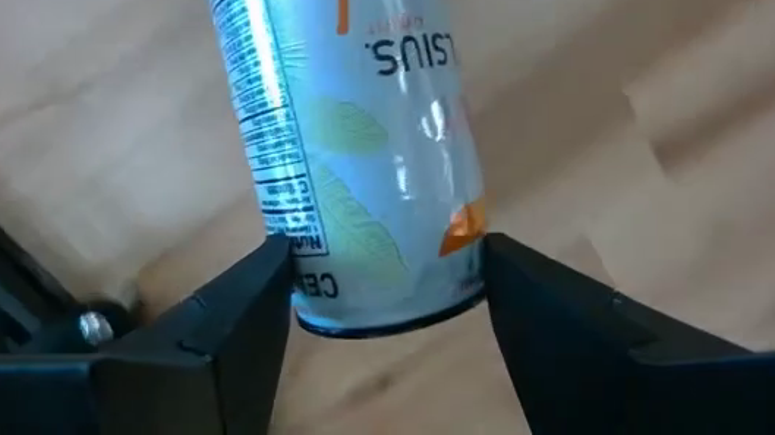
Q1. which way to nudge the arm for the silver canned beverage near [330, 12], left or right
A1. Hmm, left.

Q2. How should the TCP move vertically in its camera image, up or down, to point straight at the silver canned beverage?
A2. Up in the wrist-cam view.

